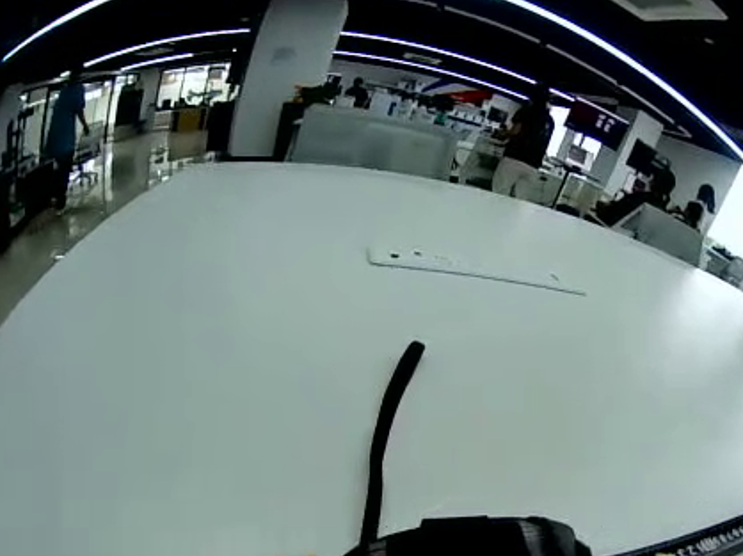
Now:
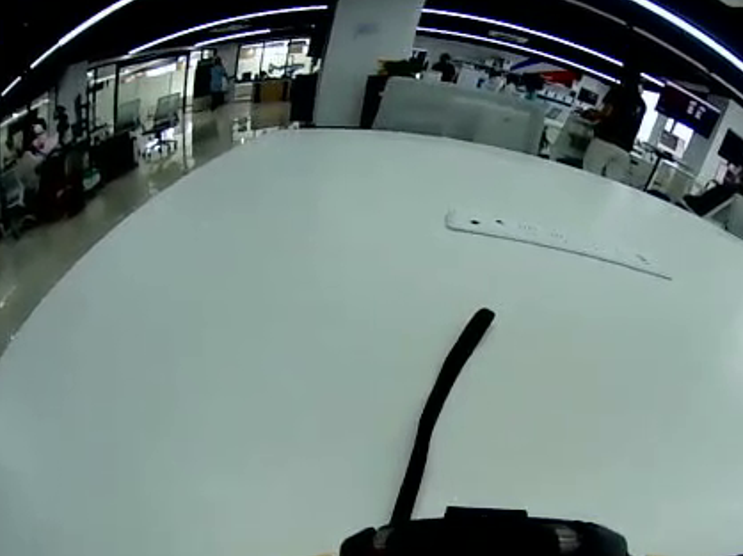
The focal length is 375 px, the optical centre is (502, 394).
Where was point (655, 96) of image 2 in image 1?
[564, 112]
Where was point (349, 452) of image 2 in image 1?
[309, 488]
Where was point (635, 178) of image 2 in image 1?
[544, 194]
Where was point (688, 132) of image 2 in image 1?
[597, 145]
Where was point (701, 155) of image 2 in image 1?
[609, 166]
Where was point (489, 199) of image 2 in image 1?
[406, 230]
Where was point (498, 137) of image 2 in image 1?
[409, 163]
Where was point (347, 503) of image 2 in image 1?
[316, 537]
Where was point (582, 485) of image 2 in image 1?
[527, 495]
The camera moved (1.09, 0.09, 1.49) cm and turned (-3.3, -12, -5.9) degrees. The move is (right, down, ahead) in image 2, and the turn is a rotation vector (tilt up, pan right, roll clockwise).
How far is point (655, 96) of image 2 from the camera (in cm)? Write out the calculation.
Match in image 1: (564, 112)
Lens distortion: too large to triangulate
Depth by eye ≈ 234.9 cm
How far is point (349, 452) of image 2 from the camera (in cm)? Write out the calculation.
Match in image 1: (309, 488)
Lens distortion: too large to triangulate
Depth by eye ≈ 16.9 cm
